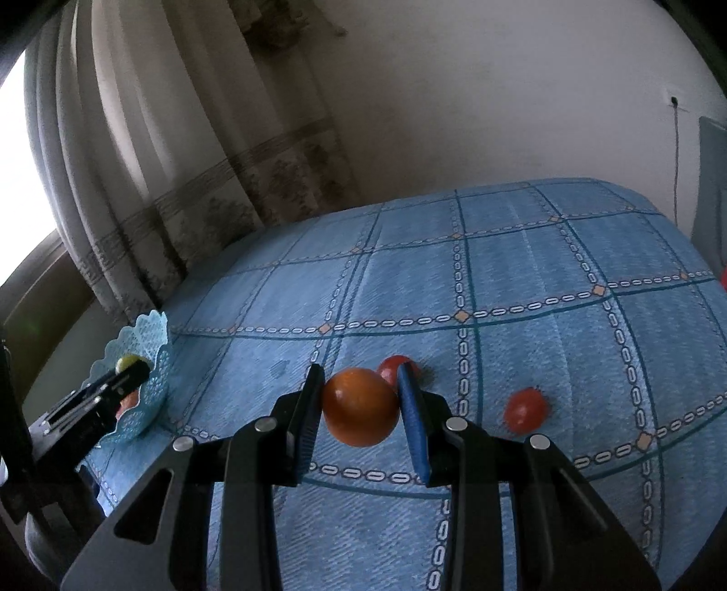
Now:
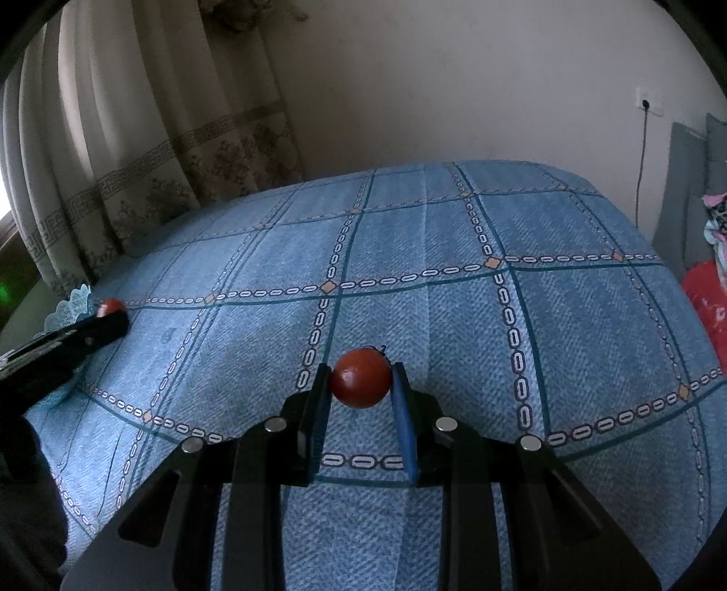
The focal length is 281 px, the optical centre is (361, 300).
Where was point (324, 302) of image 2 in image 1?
[463, 332]
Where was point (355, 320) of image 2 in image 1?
[498, 348]
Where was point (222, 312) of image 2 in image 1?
[347, 344]
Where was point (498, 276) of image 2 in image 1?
[606, 303]
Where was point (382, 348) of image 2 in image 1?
[529, 373]
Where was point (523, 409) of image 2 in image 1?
[639, 413]
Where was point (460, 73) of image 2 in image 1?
[503, 84]
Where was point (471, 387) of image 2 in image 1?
[601, 399]
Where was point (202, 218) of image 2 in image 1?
[278, 240]
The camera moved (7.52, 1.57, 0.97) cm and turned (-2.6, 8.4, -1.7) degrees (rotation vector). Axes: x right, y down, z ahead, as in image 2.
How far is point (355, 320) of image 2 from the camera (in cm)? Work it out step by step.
In image 1: (498, 348)
Lens distortion: too large to triangulate
Depth ≈ 19.0 cm
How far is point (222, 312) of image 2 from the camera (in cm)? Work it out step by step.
In image 1: (347, 344)
Lens distortion: too large to triangulate
Depth ≈ 22.8 cm
